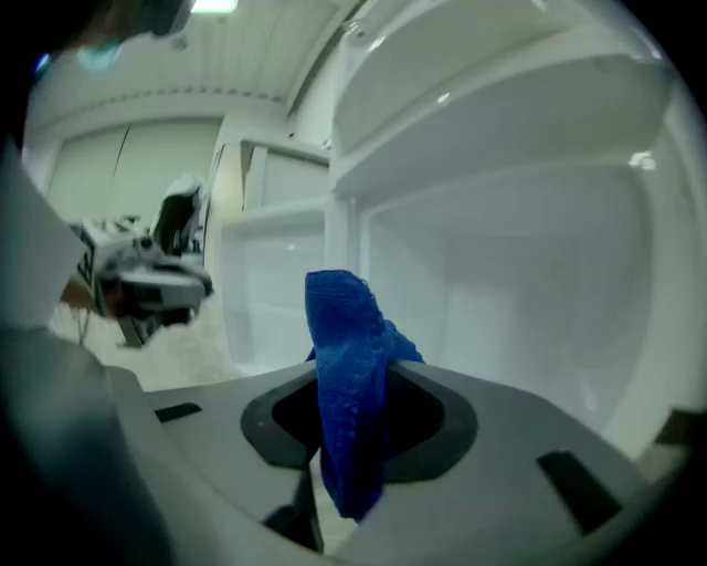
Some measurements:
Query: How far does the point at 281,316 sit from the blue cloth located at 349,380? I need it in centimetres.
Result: I get 26.6 centimeters.
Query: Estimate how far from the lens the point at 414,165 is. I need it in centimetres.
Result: That's 12.4 centimeters.
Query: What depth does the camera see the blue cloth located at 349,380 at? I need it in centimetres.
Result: It's roughly 7.4 centimeters from the lens.
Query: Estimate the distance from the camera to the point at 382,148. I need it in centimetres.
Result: The point at 382,148 sits about 11.9 centimeters away.
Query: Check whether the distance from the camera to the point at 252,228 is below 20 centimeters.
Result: No
